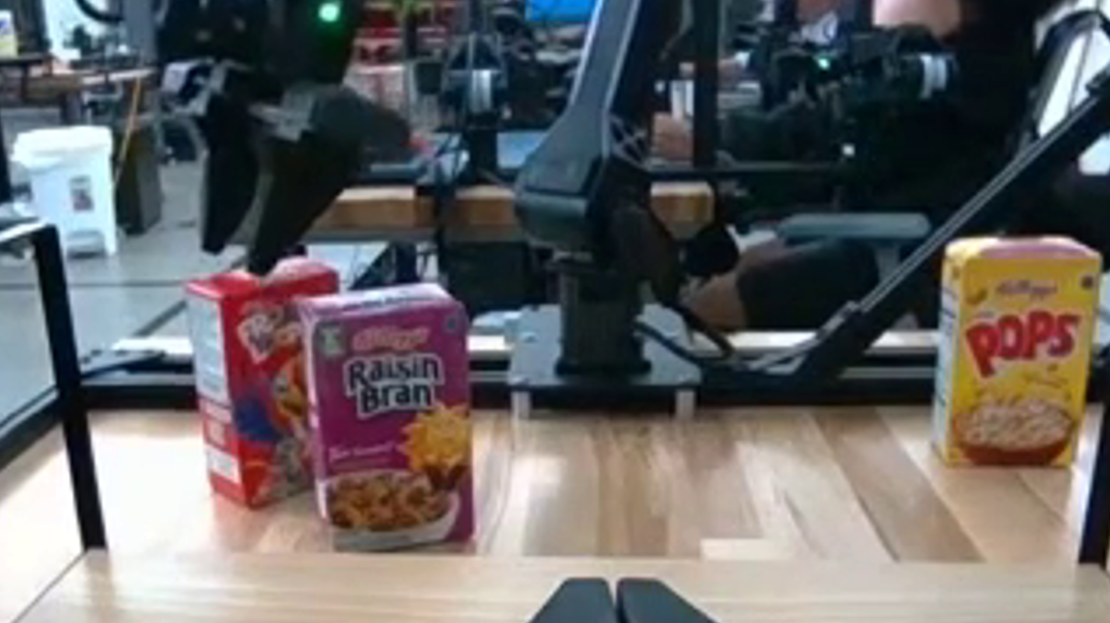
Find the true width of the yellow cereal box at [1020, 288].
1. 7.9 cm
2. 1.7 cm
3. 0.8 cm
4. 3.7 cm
1
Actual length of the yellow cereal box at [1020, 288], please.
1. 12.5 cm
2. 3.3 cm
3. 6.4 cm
1
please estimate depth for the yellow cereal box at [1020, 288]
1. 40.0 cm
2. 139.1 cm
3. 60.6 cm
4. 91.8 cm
3
